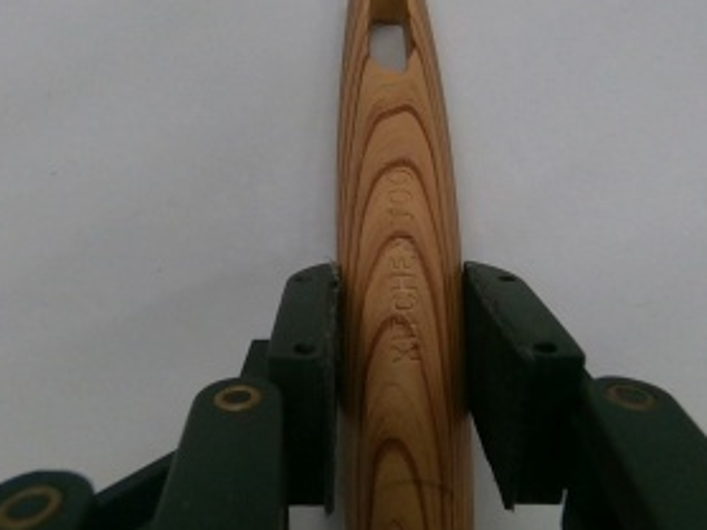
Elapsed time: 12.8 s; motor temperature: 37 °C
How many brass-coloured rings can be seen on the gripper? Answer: Three brass-coloured rings can be seen on the gripper.
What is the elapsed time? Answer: The elapsed time is 12.8 s.
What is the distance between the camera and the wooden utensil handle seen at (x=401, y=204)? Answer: 3.6 inches
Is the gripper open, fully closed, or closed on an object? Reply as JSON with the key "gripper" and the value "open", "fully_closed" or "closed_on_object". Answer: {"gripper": "closed_on_object"}
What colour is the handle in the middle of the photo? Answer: The handle is brown, with darker brown grain lines.
